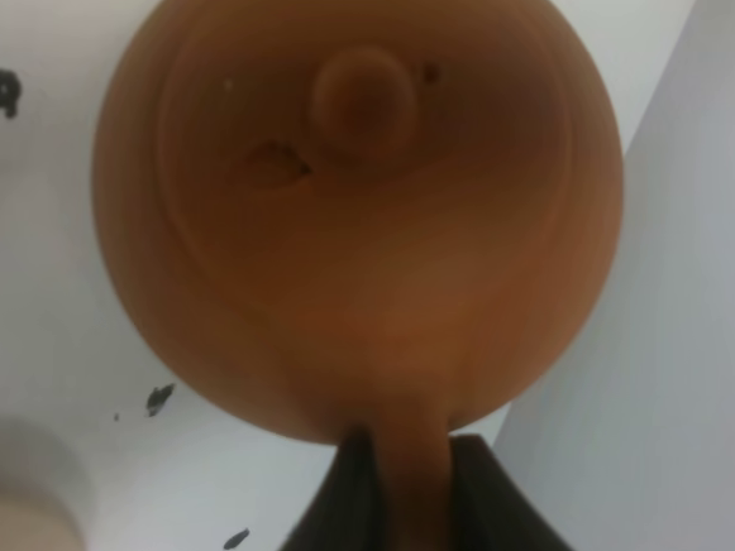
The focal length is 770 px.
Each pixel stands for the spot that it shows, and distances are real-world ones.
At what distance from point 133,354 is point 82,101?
7.7cm

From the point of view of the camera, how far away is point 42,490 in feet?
0.719

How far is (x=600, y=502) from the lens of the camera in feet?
1.520

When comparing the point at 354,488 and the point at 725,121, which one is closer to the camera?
the point at 354,488

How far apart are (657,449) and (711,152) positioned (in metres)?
0.171

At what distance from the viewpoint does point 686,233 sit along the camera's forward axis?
0.437 meters

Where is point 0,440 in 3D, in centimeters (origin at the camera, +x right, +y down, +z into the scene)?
(-9.5, 4.3, 20.4)

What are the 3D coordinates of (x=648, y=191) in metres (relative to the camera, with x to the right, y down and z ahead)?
(0.164, -0.049, 0.451)

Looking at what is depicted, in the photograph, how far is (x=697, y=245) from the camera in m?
0.433

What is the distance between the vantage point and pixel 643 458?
17.65 inches

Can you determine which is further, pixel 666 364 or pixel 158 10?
pixel 666 364

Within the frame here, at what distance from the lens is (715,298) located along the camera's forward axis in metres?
0.427

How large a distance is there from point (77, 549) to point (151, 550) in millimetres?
41

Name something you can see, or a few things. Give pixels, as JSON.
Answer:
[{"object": "brown teapot", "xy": [352, 224]}]

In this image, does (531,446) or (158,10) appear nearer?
(158,10)

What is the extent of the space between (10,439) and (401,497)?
144 mm

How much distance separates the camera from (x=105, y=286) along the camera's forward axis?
0.208 m

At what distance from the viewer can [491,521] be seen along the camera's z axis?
0.089 meters
